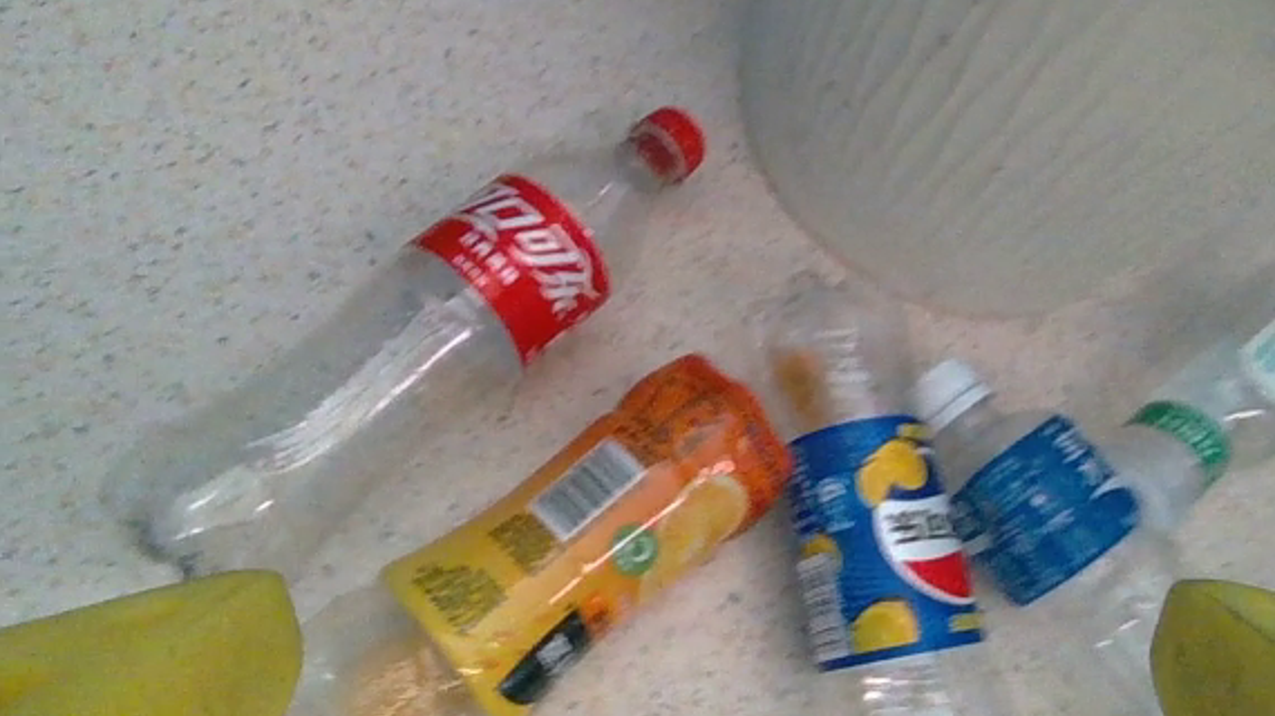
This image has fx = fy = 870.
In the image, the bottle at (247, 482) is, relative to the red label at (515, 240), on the left.
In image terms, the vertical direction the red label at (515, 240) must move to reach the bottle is down.
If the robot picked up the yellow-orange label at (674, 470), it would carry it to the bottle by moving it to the left in the frame.
